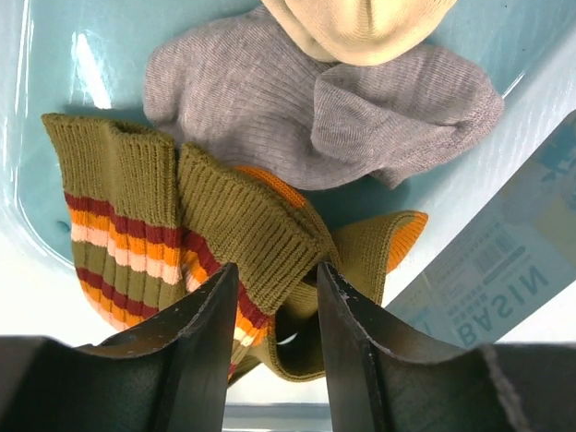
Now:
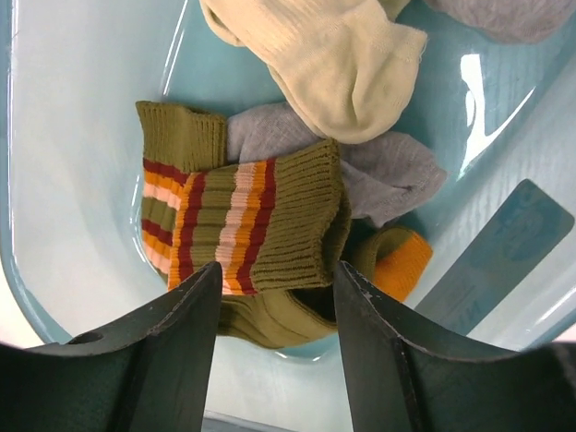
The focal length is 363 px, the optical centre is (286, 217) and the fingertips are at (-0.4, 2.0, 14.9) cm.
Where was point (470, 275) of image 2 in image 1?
[510, 233]
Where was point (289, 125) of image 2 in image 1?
[263, 45]
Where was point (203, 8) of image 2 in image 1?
out of view
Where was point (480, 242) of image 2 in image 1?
[516, 190]
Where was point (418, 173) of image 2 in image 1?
[472, 102]
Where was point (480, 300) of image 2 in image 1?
[542, 266]
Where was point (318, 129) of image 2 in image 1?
[317, 44]
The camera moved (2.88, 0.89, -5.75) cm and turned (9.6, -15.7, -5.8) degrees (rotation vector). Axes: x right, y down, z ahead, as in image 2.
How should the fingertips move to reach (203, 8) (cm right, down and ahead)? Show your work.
In image 1: out of view, so can't triangulate
Estimated depth: about 17.8 cm
Right of the camera: about -4.1 cm
Down from the camera: about -10.4 cm
From the fingertips = (right, down, depth) - fingertips = (-4.1, -10.4, 17.8) - (-0.4, 2.0, 14.9) = (-3.7, -12.4, 2.9) cm
If I closed now, would that point be between the fingertips? no
